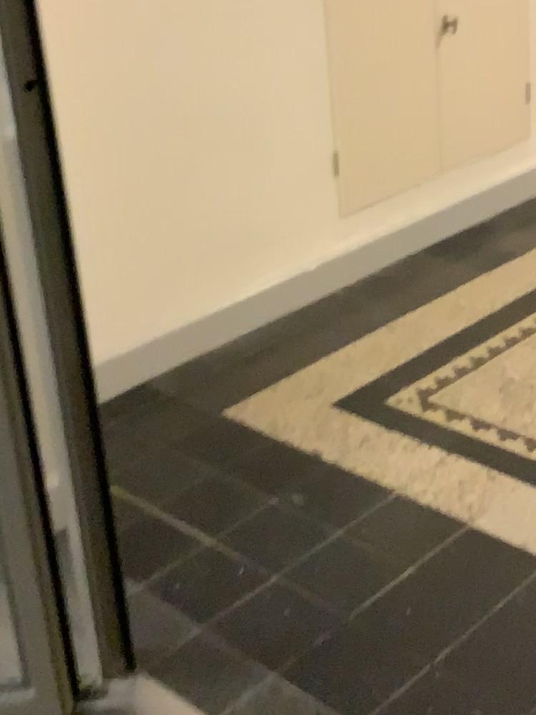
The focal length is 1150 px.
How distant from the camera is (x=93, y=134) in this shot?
2.98m

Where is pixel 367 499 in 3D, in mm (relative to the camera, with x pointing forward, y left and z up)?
(2654, -225, -317)

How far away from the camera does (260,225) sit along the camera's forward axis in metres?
3.53

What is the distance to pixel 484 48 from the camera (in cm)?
413

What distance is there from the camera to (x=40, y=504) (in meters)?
2.00

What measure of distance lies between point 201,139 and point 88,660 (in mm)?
1614

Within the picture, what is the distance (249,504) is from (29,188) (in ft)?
3.63

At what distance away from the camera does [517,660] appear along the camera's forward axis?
2134 mm

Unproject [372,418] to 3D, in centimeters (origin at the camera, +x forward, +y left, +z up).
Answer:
(299, -27, -16)

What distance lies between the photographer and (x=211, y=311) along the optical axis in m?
3.48

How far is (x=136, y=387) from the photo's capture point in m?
3.25

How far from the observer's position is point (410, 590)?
2338 millimetres

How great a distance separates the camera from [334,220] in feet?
12.4

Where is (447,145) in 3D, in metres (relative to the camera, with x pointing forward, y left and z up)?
(4.11, -0.65, 0.77)
